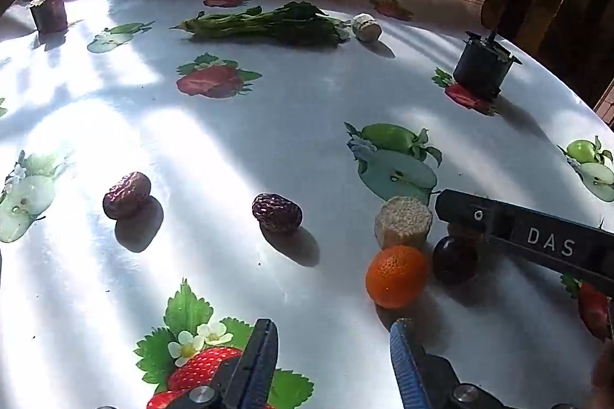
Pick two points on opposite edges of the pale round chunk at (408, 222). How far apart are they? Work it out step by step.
Actual span: about 3.1 cm
Endpoints: (374, 221), (432, 224)
Apparent span = sqrt((432 - 374)^2 + (224 - 221)^2) = 58 px
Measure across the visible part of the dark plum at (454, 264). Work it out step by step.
Actual span: about 2.8 cm
Endpoints: (454, 236), (454, 286)
Apparent span = 286 - 236 = 50 px
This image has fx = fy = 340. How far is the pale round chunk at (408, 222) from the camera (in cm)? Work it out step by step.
Depth = focal length * actual span / apparent span = 340 * 3.1 / 58 = 18.2 cm
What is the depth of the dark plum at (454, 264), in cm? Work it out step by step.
Depth = focal length * actual span / apparent span = 340 * 2.8 / 50 = 19.0 cm
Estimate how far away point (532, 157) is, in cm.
29.4
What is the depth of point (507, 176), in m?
0.26
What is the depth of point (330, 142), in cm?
23.7
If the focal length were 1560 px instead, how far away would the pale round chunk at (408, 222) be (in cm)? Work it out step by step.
Depth = focal length * actual span / apparent span = 1560 * 3.1 / 58 = 83.4 cm
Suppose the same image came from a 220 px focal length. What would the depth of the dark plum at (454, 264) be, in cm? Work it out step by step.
Depth = focal length * actual span / apparent span = 220 * 2.8 / 50 = 12.3 cm
